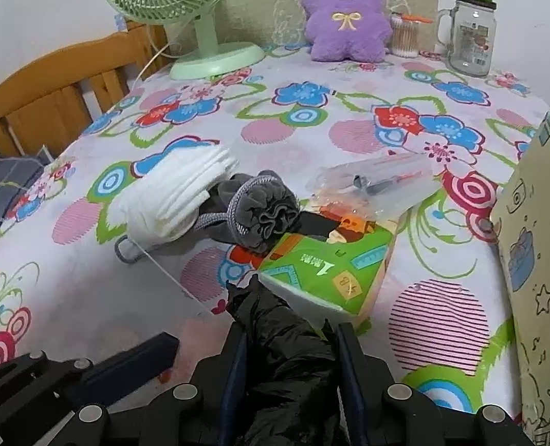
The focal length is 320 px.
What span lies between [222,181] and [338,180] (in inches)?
2.73

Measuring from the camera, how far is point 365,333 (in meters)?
0.14

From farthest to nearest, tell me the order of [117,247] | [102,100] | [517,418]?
[102,100] → [117,247] → [517,418]

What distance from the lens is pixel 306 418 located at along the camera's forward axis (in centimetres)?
7.6

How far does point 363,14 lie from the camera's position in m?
0.40

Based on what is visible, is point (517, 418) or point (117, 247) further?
point (117, 247)

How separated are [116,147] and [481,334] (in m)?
0.38

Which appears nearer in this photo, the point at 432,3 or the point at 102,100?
the point at 432,3

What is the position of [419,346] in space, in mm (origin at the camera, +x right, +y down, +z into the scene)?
(70, 59, 135)

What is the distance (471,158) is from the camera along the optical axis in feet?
0.78

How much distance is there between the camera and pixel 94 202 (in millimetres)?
259

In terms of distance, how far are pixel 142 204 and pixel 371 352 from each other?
14.8 centimetres

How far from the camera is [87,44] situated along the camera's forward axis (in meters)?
0.57

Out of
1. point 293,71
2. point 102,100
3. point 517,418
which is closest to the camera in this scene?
point 517,418

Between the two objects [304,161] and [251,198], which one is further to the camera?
[304,161]

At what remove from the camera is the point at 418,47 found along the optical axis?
0.46 m

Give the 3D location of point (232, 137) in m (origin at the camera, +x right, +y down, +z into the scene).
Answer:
(-0.042, -0.083, 0.298)

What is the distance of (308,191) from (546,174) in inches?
6.16

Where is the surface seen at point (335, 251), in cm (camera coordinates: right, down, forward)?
(3.0, 1.4, 15.2)

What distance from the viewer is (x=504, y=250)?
150mm

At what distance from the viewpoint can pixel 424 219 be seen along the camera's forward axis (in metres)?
0.19

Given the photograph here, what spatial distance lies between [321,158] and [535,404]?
0.739 ft

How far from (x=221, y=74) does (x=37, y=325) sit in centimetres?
43.5
